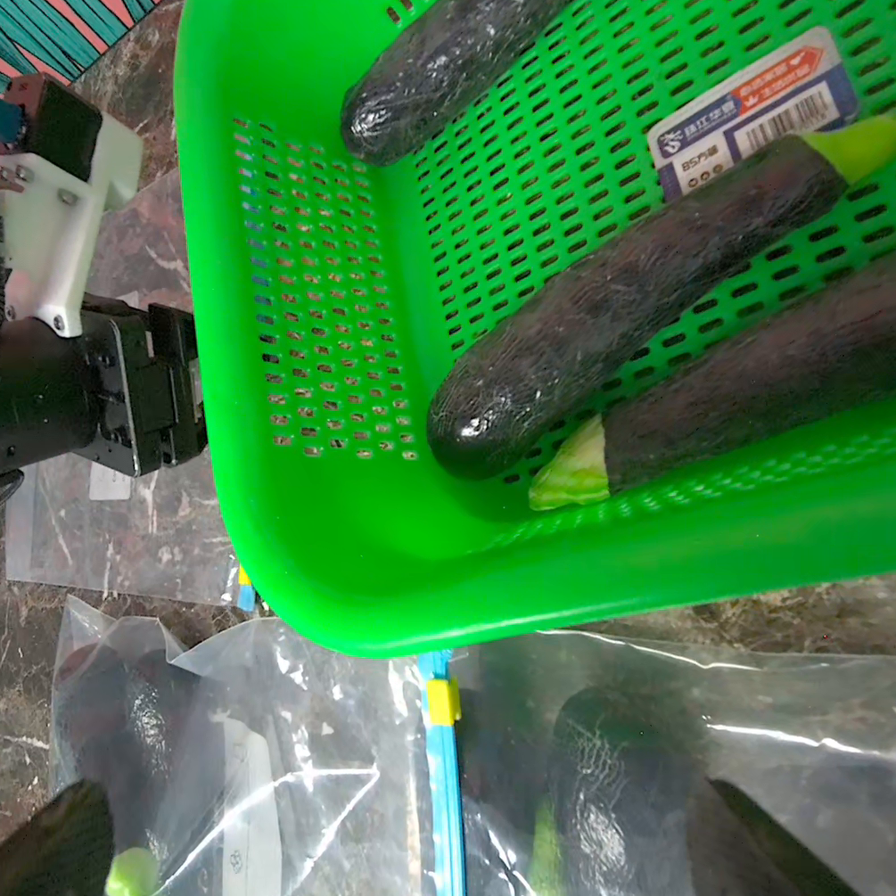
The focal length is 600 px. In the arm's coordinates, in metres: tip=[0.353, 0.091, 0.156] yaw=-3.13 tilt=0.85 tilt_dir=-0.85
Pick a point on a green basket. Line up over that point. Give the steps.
Green basket: at (286, 288)
Going straight down, the gripper lands at: (642, 678)
Error right in the image: about -0.103 m
Error up in the image: about 0.132 m
Image right, in the arm's axes = (cos(yaw), sin(yaw)) = (cos(-3.13), sin(-3.13)) = (-1.000, -0.012)
Image up, in the arm's axes = (-sin(yaw), cos(yaw)) = (0.012, -1.000)
Move = error right * image right + error up * image up = -0.103 * (-1.000, -0.012) + 0.132 * (0.012, -1.000) = (0.105, -0.131) m
New position = tip + move = (0.353, 0.091) + (0.105, -0.131) = (0.458, -0.040) m
Distance to move = sqrt(0.105^2 + (-0.131)^2) = 0.168 m
Lined up already (within 0.02 m)? 0.168 >= 0.02, so no
